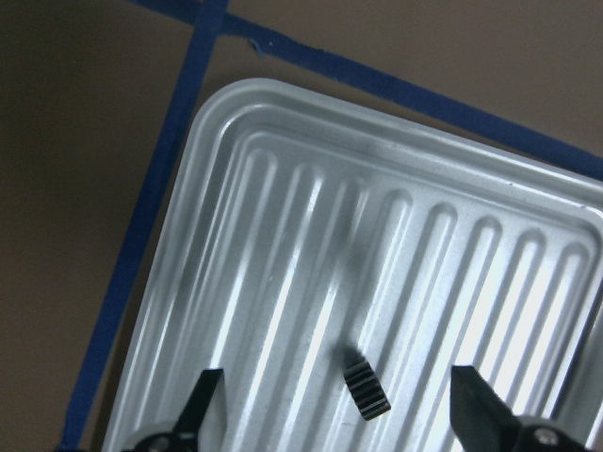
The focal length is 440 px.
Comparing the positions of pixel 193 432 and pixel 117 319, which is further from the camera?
pixel 117 319

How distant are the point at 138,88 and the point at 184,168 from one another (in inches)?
1.61

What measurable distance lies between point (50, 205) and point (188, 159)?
2.60 inches

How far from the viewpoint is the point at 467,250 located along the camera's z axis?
0.188 meters

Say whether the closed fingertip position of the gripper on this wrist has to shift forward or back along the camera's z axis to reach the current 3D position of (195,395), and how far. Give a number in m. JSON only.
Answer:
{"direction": "back", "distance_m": 0.030}

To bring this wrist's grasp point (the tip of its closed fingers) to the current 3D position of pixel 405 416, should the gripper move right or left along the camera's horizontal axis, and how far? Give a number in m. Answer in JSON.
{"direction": "right", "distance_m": 0.034}

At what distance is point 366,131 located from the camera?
0.179 metres

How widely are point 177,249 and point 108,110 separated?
0.211 feet

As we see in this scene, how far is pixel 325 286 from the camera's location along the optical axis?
188 mm

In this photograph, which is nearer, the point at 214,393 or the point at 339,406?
the point at 214,393

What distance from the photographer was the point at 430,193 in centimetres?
18.5

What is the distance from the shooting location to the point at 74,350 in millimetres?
193

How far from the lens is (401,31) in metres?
0.180

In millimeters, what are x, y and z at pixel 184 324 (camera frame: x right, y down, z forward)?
(-51, 42, 189)

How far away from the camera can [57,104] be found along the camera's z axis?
0.594 ft

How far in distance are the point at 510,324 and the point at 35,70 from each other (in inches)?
9.00

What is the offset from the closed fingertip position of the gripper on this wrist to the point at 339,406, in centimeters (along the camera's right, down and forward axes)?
(0.4, 2.2, 3.3)

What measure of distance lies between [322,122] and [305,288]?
0.070 meters

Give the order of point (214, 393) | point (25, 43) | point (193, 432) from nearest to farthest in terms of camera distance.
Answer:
point (193, 432) < point (214, 393) < point (25, 43)

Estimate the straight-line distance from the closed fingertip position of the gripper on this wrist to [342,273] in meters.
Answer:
0.047

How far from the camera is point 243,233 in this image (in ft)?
0.606

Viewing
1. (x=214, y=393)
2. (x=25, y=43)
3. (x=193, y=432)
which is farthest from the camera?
(x=25, y=43)

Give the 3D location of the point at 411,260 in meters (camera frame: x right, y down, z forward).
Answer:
(0.047, 0.014, 0.188)

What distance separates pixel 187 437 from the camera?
11.1cm

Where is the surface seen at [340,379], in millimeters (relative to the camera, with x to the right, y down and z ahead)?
(17, 67, 192)

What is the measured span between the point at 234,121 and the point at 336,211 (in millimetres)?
56
